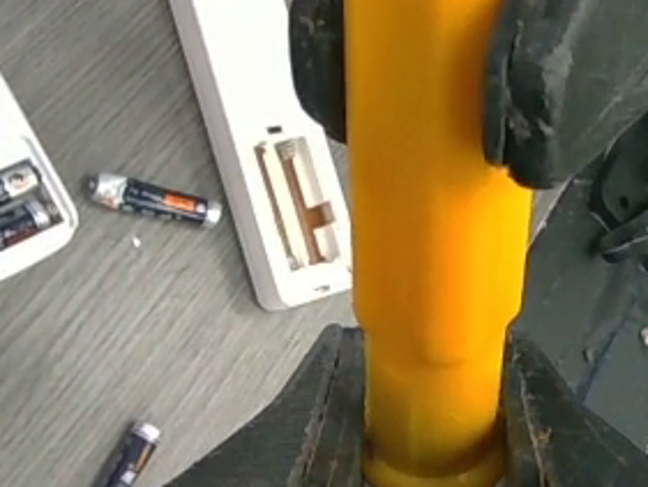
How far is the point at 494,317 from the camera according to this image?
93 millimetres

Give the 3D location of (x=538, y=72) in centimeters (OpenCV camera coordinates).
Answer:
(1.7, -1.3, 6.9)

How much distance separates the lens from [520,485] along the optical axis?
0.082m

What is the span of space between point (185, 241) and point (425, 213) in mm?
244

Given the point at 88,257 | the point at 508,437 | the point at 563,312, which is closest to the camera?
the point at 508,437

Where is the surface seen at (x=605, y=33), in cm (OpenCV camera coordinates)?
(2.3, -1.7, 7.2)

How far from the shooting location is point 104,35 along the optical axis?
0.316 metres

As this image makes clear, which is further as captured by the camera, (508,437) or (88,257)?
(88,257)

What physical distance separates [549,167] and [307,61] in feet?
0.077

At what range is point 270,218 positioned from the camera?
0.314m

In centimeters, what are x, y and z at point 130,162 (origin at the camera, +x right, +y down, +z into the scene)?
(-6.4, -2.7, 31.4)

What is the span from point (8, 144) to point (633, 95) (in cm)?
23.2

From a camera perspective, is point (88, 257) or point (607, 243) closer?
point (88, 257)

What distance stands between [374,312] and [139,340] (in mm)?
222

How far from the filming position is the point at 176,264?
315 mm

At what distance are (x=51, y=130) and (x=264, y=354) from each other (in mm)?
102

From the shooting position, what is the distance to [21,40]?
0.993 feet

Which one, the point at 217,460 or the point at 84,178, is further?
the point at 84,178

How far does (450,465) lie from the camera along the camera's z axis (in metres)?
0.106

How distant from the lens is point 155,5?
327 millimetres

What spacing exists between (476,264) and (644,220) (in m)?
0.358

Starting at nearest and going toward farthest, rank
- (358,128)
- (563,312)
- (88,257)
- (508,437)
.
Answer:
1. (358,128)
2. (508,437)
3. (88,257)
4. (563,312)

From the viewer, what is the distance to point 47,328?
0.959 feet
